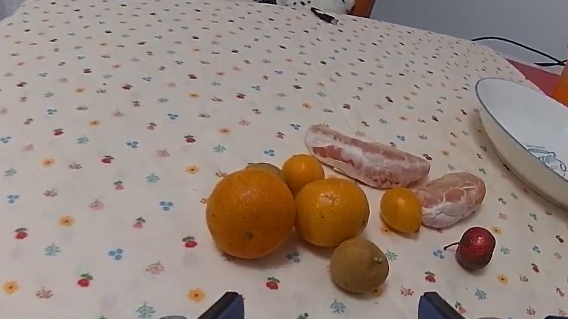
Ignoring perspective, the bigger of the smaller orange at (400, 205) and the big orange at (249, 208) is the big orange.
To place the big orange at (249, 208) at the plate at (560, 154), the robot would have to move it horizontally to the right in the image.
In order to be centred horizontally, the smaller orange at (400, 205) would have to be shifted to the left.
The plate at (560, 154) lies, in relation to the brown fruit at (358, 268), on the right side of it in the image.
Looking at the image, the brown fruit at (358, 268) is positioned relative to the big orange at (249, 208) in this vertical direction: down.
Pushing the plate at (560, 154) to the big orange at (249, 208) moves it, in depth from the camera, closer
Pushing the brown fruit at (358, 268) to the plate at (560, 154) moves it, in depth from the camera, farther
Judged by distance to the camera, the smaller orange at (400, 205) versus the plate at (560, 154) is closer.
